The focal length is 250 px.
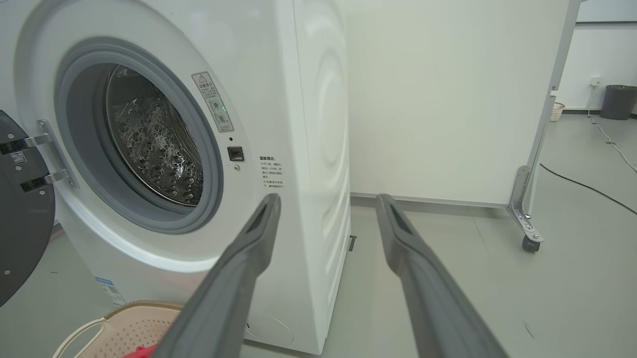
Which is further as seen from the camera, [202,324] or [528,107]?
[528,107]

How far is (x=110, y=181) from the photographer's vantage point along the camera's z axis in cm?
49.4

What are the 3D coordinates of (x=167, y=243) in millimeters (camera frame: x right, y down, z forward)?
(-304, 102, 492)

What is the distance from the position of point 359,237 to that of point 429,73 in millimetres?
601

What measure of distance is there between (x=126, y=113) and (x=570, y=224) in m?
1.494

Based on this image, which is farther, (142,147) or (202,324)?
(142,147)

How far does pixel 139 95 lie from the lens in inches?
21.59

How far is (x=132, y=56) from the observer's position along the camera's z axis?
0.326m

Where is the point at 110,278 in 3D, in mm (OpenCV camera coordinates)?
(-513, 213, 587)

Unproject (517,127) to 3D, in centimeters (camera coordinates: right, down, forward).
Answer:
(64.9, -21.3, 76.6)

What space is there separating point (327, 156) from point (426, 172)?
1.900 feet

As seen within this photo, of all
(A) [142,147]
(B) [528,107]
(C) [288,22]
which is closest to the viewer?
(C) [288,22]

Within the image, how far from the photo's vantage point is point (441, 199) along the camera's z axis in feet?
3.134

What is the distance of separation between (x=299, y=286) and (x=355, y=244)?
49.5 cm

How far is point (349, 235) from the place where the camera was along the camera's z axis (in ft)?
3.008

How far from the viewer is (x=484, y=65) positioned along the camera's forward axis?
71.4cm

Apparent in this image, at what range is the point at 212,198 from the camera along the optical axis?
1.327ft

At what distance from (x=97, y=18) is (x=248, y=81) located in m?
0.238

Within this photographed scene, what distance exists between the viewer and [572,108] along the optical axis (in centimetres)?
249.3

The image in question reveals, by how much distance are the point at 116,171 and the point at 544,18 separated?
1143 millimetres

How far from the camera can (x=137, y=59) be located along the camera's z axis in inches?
12.86

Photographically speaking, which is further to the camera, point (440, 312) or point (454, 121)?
point (454, 121)

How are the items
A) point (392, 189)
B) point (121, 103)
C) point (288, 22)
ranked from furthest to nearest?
point (392, 189) > point (121, 103) > point (288, 22)
